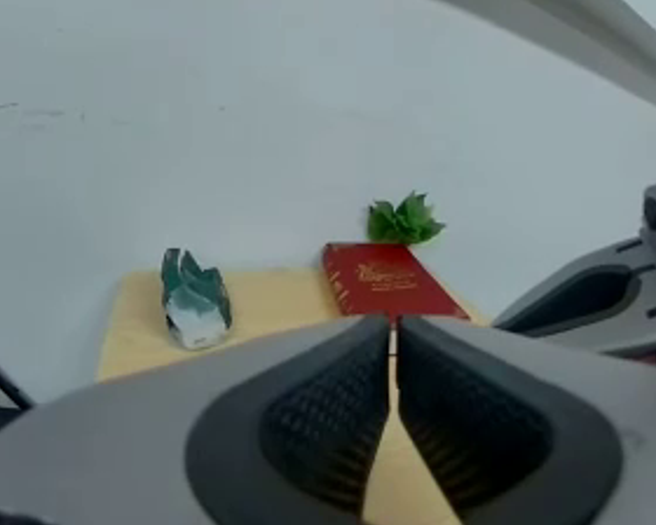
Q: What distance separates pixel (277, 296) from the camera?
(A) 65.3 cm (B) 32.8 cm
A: A
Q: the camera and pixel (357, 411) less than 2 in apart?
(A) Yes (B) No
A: B
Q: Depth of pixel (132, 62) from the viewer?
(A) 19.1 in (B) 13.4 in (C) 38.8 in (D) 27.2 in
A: A
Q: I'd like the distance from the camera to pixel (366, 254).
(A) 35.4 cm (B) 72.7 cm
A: B
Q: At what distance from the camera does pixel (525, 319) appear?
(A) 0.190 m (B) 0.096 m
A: A
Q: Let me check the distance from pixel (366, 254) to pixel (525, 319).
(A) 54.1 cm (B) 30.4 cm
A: A
